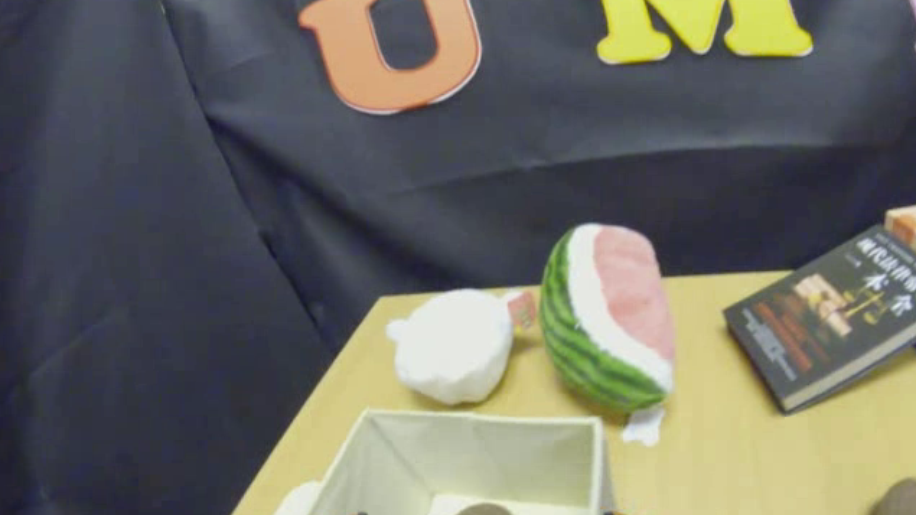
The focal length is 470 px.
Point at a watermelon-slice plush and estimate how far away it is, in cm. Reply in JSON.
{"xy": [609, 339], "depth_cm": 45.1}
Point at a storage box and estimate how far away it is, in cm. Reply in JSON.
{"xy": [423, 462], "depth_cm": 38.9}
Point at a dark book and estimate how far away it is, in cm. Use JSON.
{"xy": [834, 318], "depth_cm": 42.6}
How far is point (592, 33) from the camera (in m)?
0.571
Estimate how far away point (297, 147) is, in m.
0.778
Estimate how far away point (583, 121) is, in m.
0.666
